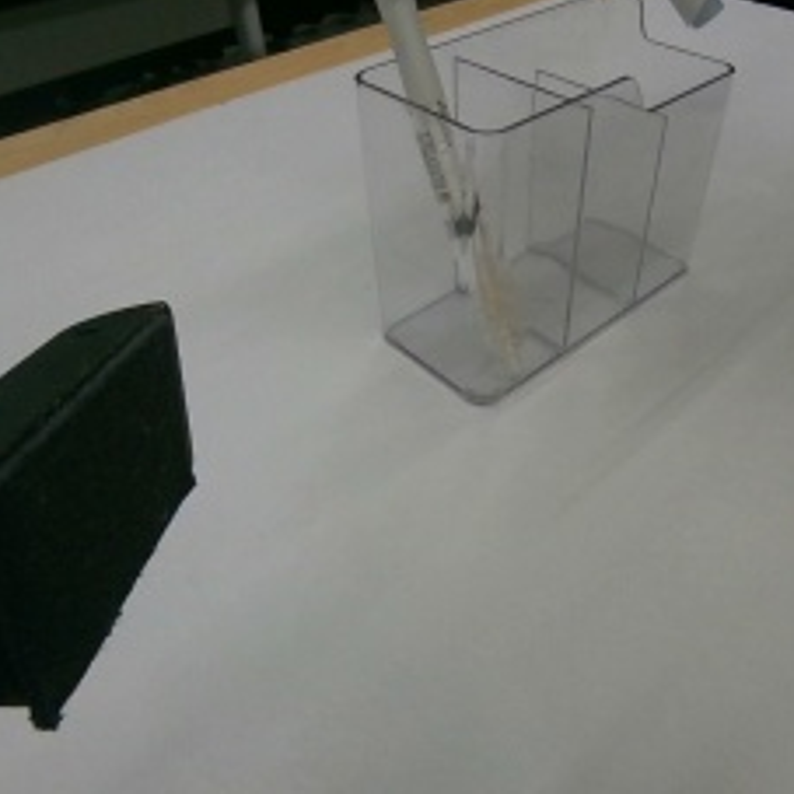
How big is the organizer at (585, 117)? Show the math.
True span ≈ 13.2 cm
Edges: (376, 252), (715, 139)
Apparent span = √((715 - 376)² + (252 - 139)²) = 357 px
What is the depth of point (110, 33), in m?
1.645
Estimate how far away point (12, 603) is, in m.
0.061
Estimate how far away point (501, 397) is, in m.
0.271
